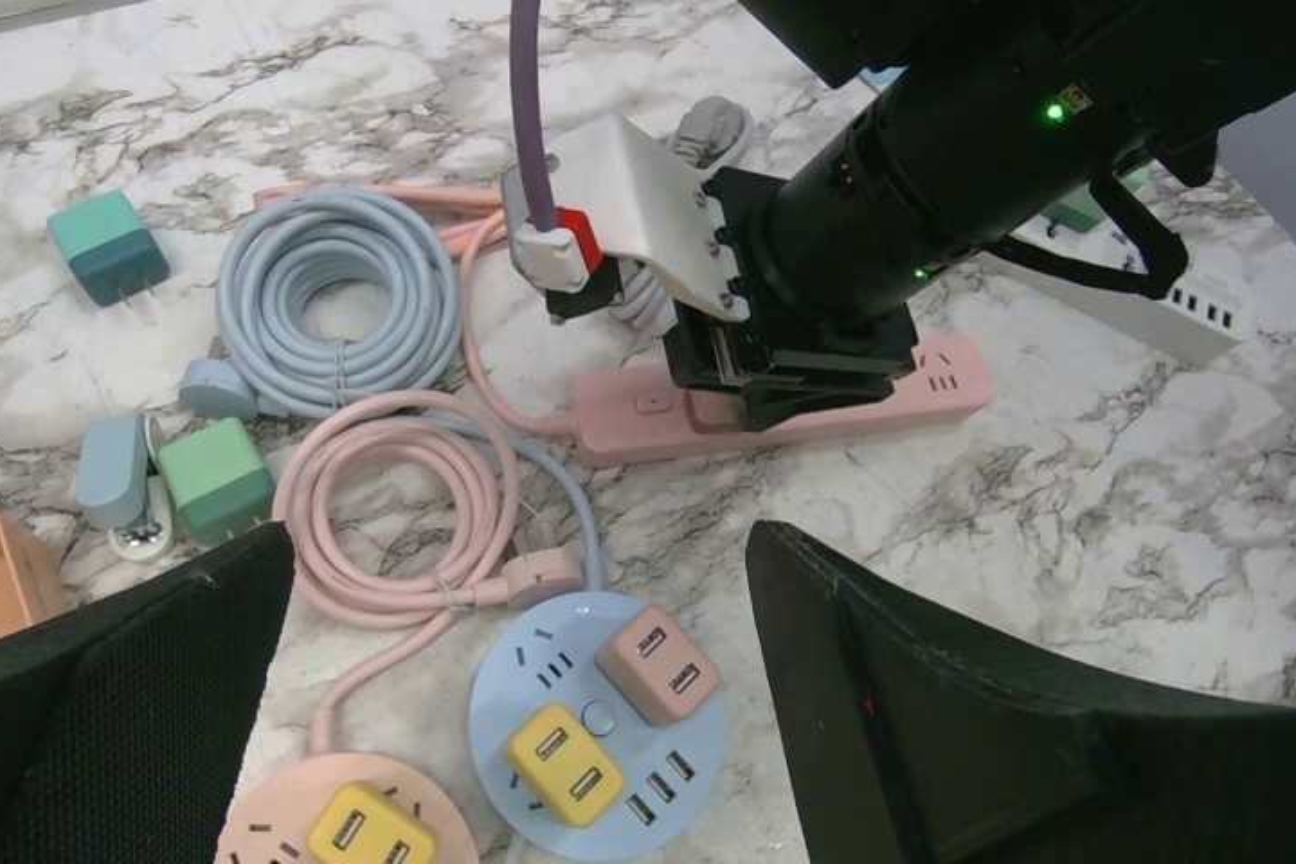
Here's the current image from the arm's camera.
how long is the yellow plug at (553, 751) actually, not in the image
I make the yellow plug at (553, 751) about 4.0 centimetres.
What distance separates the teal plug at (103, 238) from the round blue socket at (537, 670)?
Straight line: 29.9 centimetres.
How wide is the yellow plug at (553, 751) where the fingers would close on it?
Maybe 2.8 centimetres.
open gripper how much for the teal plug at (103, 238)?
roughly 4.0 centimetres
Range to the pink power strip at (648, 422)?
Approximately 38.4 centimetres.
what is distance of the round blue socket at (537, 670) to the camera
The depth is 32.9 centimetres.
